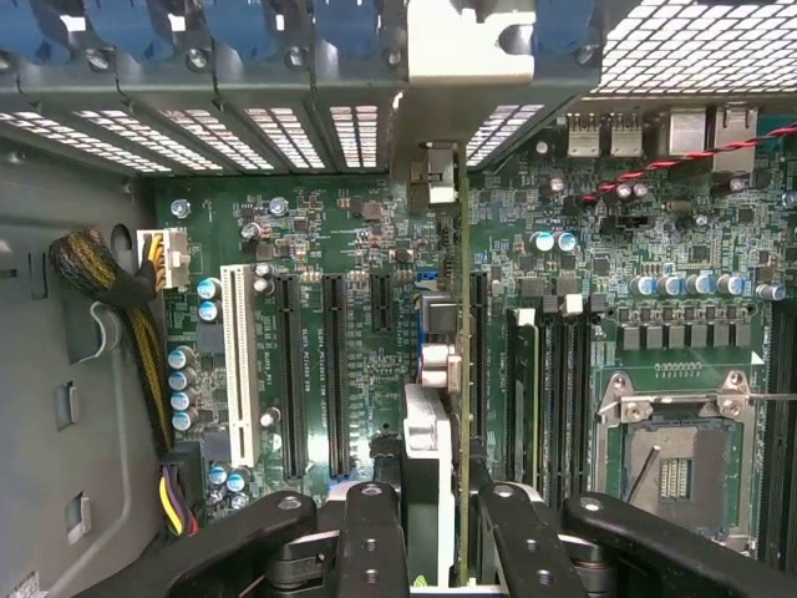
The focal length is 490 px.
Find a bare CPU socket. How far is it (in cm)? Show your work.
Pixel: (678, 461)
Endpoints: (595, 458), (752, 461)
Size in the image = sqrt((752 - 595)^2 + (461 - 458)^2) = 157 px
Actual size: about 7.7 cm
Depth = focal length * actual size / size in the image = 490 * 7.7 / 157 = 24.0 cm
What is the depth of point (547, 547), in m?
0.084
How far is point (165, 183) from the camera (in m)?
0.207
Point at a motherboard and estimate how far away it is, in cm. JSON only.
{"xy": [374, 224], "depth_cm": 21.3}
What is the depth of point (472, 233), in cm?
21.5
